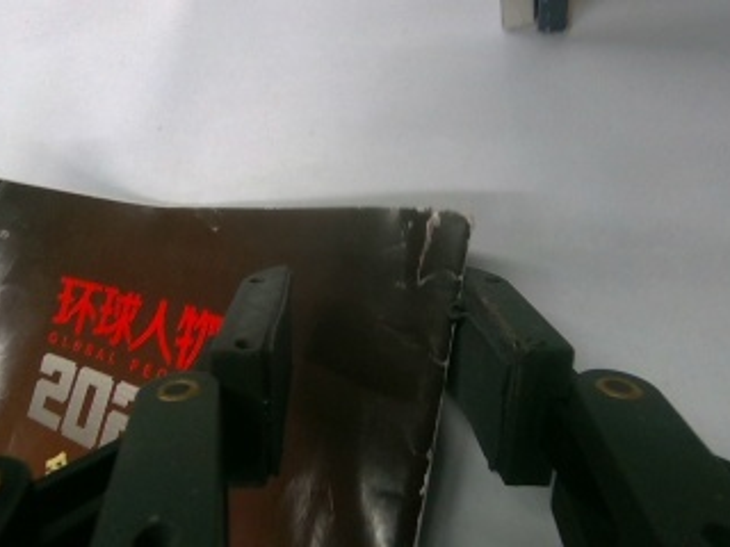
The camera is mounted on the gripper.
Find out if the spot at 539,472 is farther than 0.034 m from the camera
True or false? True.
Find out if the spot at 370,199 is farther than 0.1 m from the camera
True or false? True.
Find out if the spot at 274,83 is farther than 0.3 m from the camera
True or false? False.
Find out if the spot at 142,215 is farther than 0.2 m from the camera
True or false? False.
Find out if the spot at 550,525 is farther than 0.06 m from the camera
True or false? True.
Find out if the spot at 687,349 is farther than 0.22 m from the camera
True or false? False.
